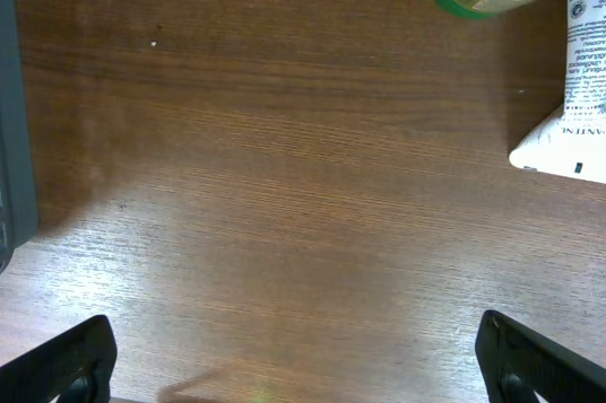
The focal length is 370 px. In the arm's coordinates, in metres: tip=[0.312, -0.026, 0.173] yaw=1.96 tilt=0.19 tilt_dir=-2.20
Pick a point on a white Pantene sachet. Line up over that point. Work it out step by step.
White Pantene sachet: pixel (592, 145)
Where the gripper would land: (322, 177)
Gap right in the image ≈ 0.149 m
Gap up in the image ≈ 0.035 m
Image right, in the arm's axes = (cos(yaw), sin(yaw)) = (cos(1.96), sin(1.96)) = (-0.379, 0.925)
Image up, in the arm's axes = (-sin(yaw), cos(yaw)) = (-0.925, -0.379)
Move = gap right × image right + gap up × image up = 0.149 × (-0.379, 0.925) + 0.035 × (-0.925, -0.379) = (-0.089, 0.125) m
Goal = tip + move = (0.312, -0.026) + (-0.089, 0.125) = (0.223, 0.099) m
Length of the move = √((-0.089)² + 0.125²) = 0.153 m
Already lined up (within 0.02 m)? 0.153 ≥ 0.02, so no
